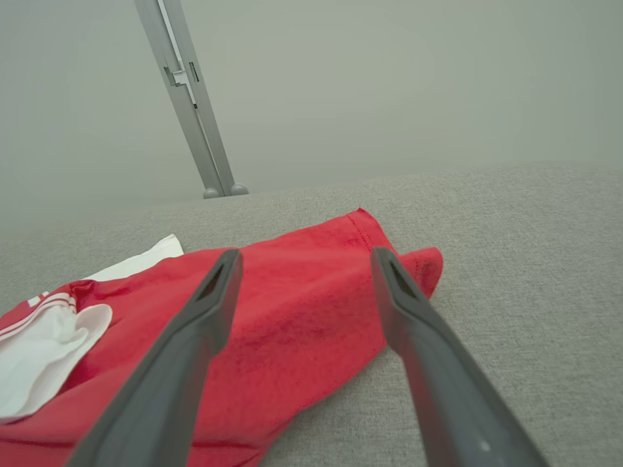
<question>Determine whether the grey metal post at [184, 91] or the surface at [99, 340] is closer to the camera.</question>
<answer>The surface at [99, 340].</answer>
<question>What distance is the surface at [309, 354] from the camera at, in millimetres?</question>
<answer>161 mm.</answer>
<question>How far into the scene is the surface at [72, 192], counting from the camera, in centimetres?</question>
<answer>75.5 cm.</answer>
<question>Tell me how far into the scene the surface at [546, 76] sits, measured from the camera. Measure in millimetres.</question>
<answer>603 mm.</answer>
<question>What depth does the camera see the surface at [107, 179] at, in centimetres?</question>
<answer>73.5 cm.</answer>
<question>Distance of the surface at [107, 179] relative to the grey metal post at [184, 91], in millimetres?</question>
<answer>300 mm.</answer>
